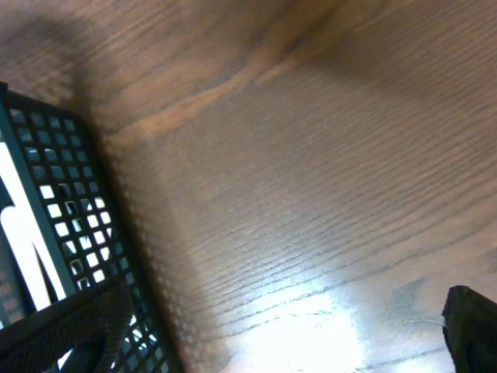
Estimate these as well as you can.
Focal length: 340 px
- Lining up with the black basket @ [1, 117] — what's the left/right and up/down move for the gripper? I need it in cm. Use a full sentence.
- The gripper is lined up with the black basket once it moves 16.0 cm left and 2.8 cm up.
- depth of the black basket
I need it in cm. Use a full sentence.
- In this image, the depth of the black basket is roughly 18.8 cm.
